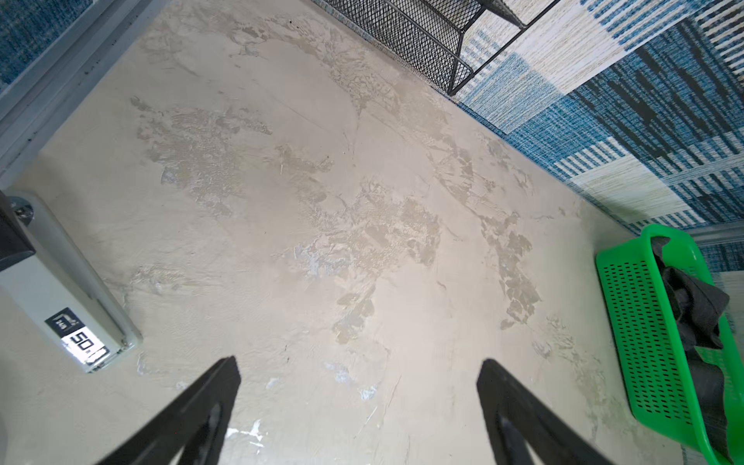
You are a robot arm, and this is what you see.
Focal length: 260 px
Input: Where does the white labelled box @ (69, 298) sit laterally compared with the fingertips?
Output: Left by 0.195 meters
Input: How far is the white labelled box @ (69, 298) beyond where the jaws currently end, along the gripper axis?
Output: 0.079 meters
